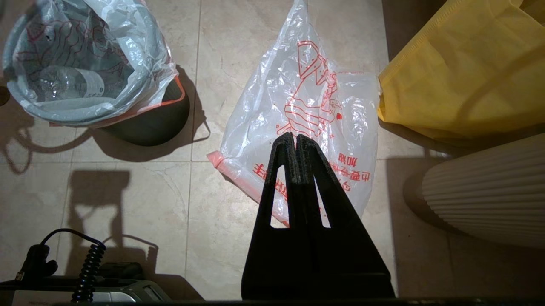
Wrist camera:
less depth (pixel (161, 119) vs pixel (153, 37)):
pixel (153, 37)
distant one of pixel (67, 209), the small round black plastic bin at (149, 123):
pixel (67, 209)
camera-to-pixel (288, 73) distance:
62.5cm
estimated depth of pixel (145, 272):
62.2cm
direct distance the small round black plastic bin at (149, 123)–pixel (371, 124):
46.8cm
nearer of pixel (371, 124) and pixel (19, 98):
pixel (19, 98)
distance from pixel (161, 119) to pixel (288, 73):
29.7cm
